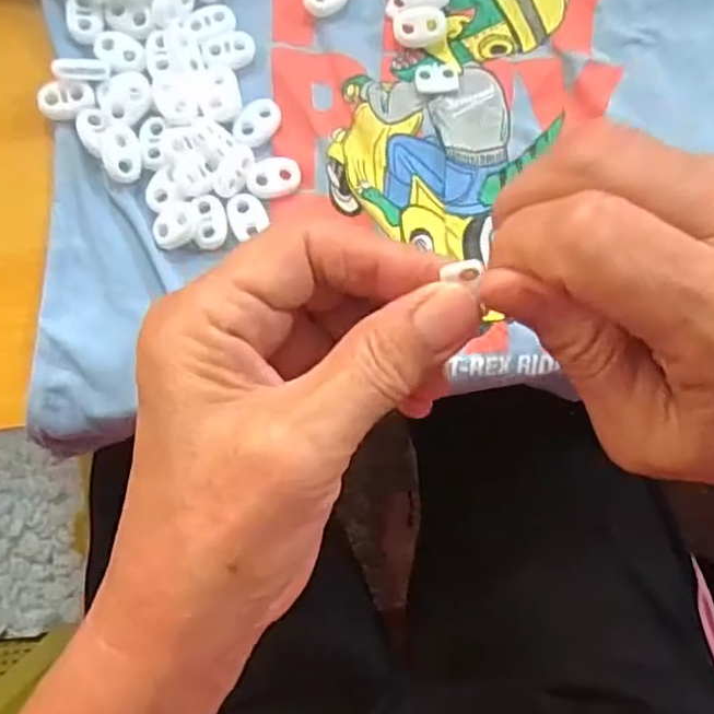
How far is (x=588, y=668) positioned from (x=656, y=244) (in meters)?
0.307

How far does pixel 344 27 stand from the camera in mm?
299

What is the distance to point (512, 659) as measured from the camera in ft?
1.272

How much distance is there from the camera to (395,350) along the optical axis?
17.5 cm

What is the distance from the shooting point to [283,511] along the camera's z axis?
0.529 feet

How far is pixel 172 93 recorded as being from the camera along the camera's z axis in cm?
28.1

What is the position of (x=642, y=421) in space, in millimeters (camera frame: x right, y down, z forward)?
(73, 17, 177)

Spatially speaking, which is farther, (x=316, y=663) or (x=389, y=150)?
(x=316, y=663)

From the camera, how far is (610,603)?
38.6 centimetres

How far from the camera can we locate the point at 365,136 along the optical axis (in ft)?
0.961

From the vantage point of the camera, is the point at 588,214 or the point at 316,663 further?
the point at 316,663

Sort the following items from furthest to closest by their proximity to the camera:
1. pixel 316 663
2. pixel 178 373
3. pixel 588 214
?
pixel 316 663 → pixel 178 373 → pixel 588 214

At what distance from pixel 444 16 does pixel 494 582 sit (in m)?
0.301

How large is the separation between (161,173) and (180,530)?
0.170 meters

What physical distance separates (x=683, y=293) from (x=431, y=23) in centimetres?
20.0

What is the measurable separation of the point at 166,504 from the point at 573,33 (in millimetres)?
262

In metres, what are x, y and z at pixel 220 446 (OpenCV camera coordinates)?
(-0.032, 0.021, 0.161)

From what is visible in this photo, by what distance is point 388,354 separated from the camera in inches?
6.88

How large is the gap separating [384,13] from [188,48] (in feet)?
0.282

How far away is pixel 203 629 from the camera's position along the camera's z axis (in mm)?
168

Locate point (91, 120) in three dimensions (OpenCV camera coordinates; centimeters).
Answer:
(-10.9, -9.7, 28.3)

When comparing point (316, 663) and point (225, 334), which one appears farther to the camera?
point (316, 663)

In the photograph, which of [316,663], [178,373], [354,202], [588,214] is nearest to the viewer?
[588,214]
